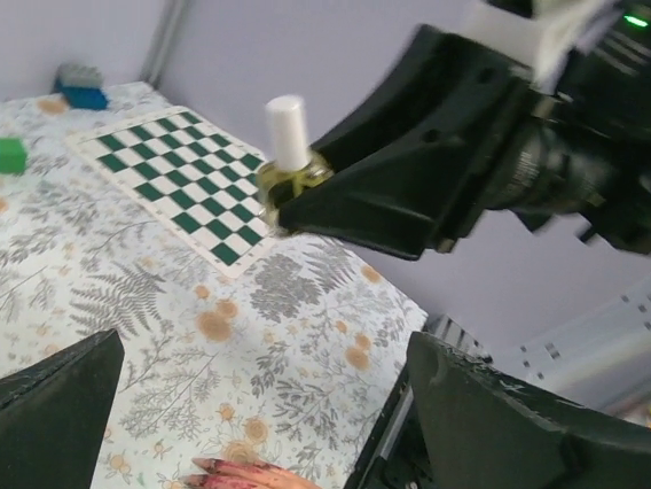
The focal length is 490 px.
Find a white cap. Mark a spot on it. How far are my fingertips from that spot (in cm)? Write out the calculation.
Where the fingertips would meet: pixel (259, 343), depth ~ 14.9 cm
White cap: pixel (287, 108), depth ~ 21.1 cm
Forward = object depth - fingertip depth = 21.1 - 14.9 = 6.2 cm
Right of the fingertips ~ 1.1 cm
Down from the fingertips ~ -9.2 cm
Total distance = sqrt(forward**2 + right**2 + down**2) = sqrt(6.2**2 + 1.1**2 + (-9.2)**2) = 11.1 cm
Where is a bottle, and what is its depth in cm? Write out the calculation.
Location: (299, 169)
Opposite edges: (269, 162), (332, 171)
Size in the image = sqrt((332 - 269)**2 + (171 - 162)**2) = 64 px
Actual size ~ 3.2 cm
Distance from the camera = focal length * actual size / size in the image = 490 * 3.2 / 64 = 24.5 cm
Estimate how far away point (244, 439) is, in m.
0.531
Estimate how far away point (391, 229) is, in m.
0.250
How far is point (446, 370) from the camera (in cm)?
11.4
